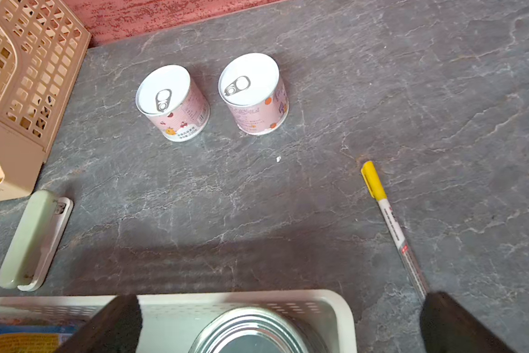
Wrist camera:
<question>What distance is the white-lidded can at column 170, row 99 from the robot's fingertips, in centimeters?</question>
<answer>approximately 32.8 centimeters</answer>
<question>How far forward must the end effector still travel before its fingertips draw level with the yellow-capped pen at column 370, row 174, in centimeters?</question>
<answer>approximately 21.4 centimeters</answer>
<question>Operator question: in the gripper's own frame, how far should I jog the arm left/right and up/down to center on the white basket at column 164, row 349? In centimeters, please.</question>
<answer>left 11.0 centimeters; down 21.5 centimeters</answer>
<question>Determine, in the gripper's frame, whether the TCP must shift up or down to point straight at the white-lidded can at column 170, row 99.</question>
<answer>down</answer>
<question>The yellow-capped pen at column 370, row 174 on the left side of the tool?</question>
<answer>no</answer>
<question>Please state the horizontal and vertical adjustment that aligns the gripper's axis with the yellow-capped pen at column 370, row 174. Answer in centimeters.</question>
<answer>right 9.9 centimeters; down 9.0 centimeters</answer>
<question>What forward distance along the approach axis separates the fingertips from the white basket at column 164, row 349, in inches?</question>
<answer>approximately 4.6 inches</answer>
